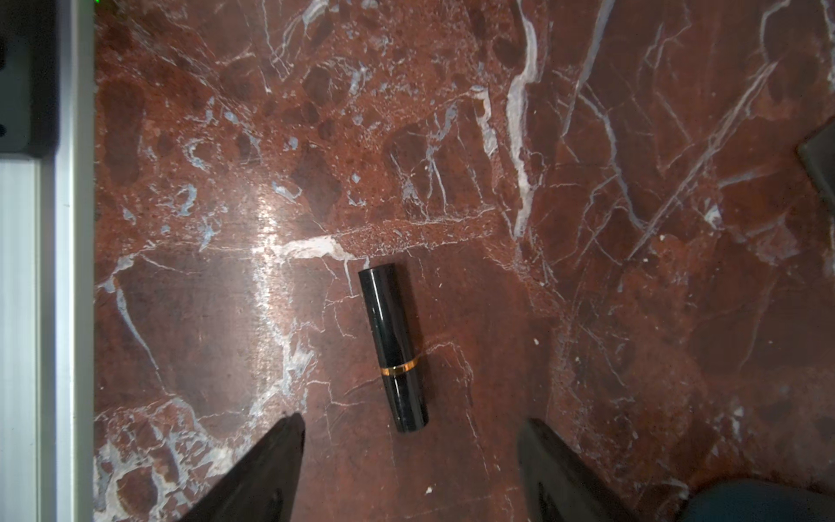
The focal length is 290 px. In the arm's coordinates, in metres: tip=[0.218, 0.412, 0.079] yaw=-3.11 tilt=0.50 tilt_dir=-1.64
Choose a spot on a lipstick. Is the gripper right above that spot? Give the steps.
Lipstick: pixel (392, 349)
Where the gripper would land: (404, 378)
Gap right in the image ≈ -0.007 m
Gap up in the image ≈ 0.013 m
Image right, in the arm's axes = (cos(yaw), sin(yaw)) = (cos(-3.11), sin(-3.11)) = (-1.000, -0.032)
Image up, in the arm's axes = (-sin(yaw), cos(yaw)) = (0.032, -1.000)
Move = gap right × image right + gap up × image up = -0.007 × (-1.000, -0.032) + 0.013 × (0.032, -1.000) = (0.007, -0.013) m
Goal = tip + move = (0.218, 0.412) + (0.007, -0.013) = (0.225, 0.399) m
Length of the move = √(0.007² + (-0.013)²) = 0.015 m
Lined up (within 0.02 m)? 0.015 < 0.02, so yes
